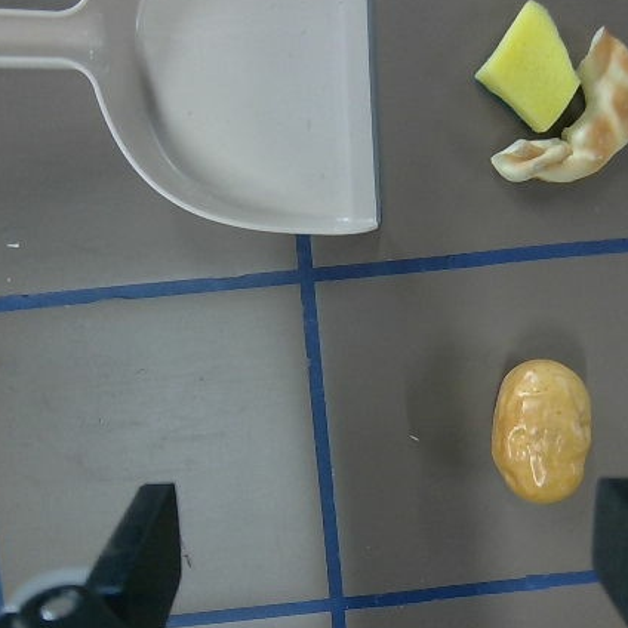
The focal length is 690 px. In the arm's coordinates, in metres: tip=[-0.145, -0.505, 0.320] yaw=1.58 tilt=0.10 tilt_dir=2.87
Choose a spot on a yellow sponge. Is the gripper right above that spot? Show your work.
Yellow sponge: pixel (529, 73)
Going straight down, the gripper lands at: (351, 324)
Offset right in the picture ≈ 0.112 m
Offset up in the picture ≈ 0.160 m
Picture right, in the arm's axes = (cos(yaw), sin(yaw)) = (cos(1.58), sin(1.58)) = (-0.009, 1.000)
Picture up, in the arm's axes = (-sin(yaw), cos(yaw)) = (-1.000, -0.009)
Move = offset right × picture right + offset up × picture up = 0.112 × (-0.009, 1.000) + 0.160 × (-1.000, -0.009) = (-0.161, 0.111) m
New position = tip + move = (-0.145, -0.505) + (-0.161, 0.111) = (-0.306, -0.394) m
Distance to move = √((-0.161)² + 0.111²) = 0.196 m
Lined up (within 0.02 m)? 0.196 ≥ 0.02, so no
